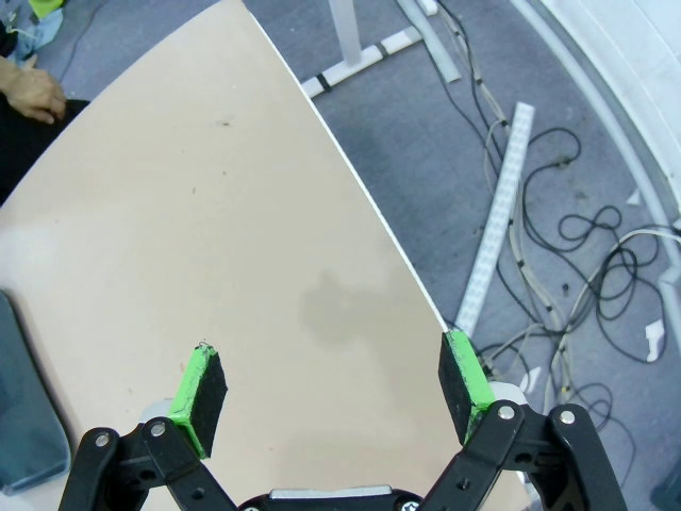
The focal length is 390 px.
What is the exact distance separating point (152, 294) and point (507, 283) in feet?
2.860

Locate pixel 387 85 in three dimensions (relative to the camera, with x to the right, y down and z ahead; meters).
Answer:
(0.122, -0.514, 1.036)

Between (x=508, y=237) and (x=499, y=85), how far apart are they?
17.90 inches

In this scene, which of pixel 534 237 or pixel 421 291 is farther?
pixel 534 237

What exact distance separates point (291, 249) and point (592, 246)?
3.122 feet

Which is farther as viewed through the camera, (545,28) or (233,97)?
(545,28)

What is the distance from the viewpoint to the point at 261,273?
32.3 centimetres

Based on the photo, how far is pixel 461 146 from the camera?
998 millimetres

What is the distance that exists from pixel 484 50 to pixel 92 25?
1529 mm

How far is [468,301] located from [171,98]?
33.20 inches

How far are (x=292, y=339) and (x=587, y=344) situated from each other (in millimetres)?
946

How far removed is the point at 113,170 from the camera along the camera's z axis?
0.357 meters

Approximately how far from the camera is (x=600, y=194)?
0.930 m

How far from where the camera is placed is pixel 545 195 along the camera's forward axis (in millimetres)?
956

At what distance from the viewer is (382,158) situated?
1027mm

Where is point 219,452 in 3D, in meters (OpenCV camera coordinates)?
(-0.117, 0.176, 0.317)

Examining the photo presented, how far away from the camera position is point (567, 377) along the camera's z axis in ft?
2.996

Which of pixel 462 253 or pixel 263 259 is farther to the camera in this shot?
pixel 462 253

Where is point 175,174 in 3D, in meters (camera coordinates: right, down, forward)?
(-0.165, -0.087, 0.344)

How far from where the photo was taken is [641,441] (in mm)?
850

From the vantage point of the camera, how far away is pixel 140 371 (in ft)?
1.098
